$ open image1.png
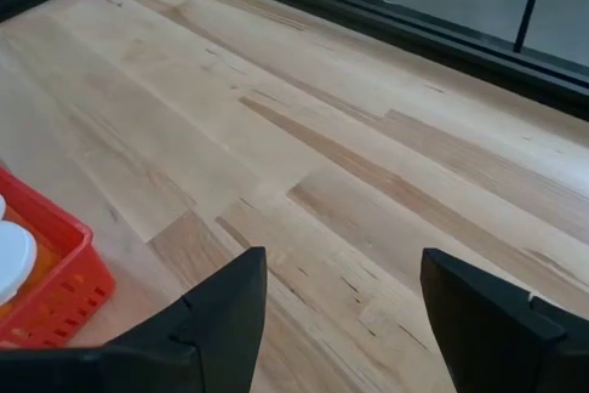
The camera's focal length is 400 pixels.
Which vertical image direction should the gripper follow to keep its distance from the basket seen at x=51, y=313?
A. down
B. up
B
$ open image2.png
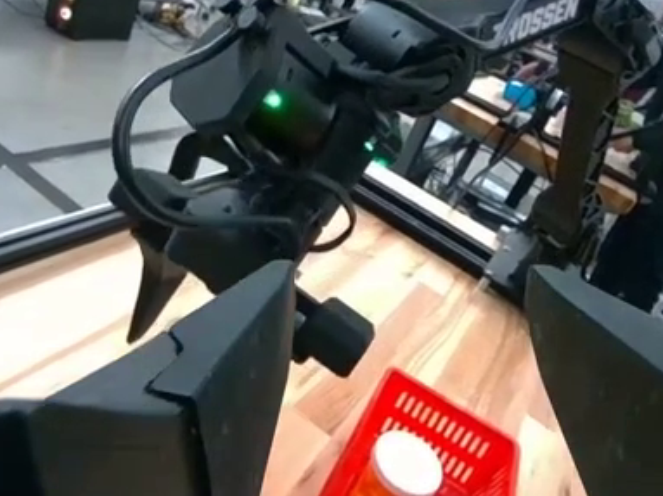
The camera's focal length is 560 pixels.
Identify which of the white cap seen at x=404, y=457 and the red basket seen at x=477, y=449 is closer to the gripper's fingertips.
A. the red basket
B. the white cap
B
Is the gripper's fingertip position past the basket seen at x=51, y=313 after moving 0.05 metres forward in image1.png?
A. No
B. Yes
A
